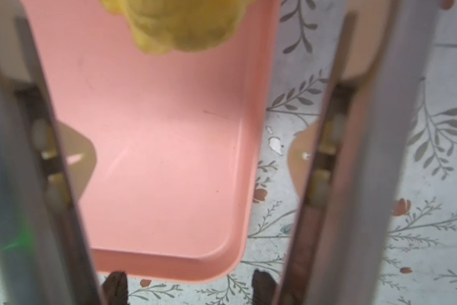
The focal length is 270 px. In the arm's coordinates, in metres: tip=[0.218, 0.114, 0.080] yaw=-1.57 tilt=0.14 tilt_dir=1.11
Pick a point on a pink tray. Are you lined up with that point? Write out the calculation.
Pink tray: pixel (170, 114)
Where the gripper would land: (201, 179)
Error right in the picture ≈ -0.017 m
Error up in the picture ≈ 0.037 m
Picture right, in the arm's axes = (cos(yaw), sin(yaw)) = (cos(-1.57), sin(-1.57)) = (0.001, -1.000)
Picture up, in the arm's axes = (-sin(yaw), cos(yaw)) = (1.000, 0.001)
Move = error right × picture right + error up × picture up = -0.017 × (0.001, -1.000) + 0.037 × (1.000, 0.001) = (0.037, 0.017) m
Goal = tip + move = (0.218, 0.114) + (0.037, 0.017) = (0.255, 0.131) m
Distance to move = √(0.037² + 0.017²) = 0.041 m
Lined up (within 0.02 m)? 0.041 ≥ 0.02, so no
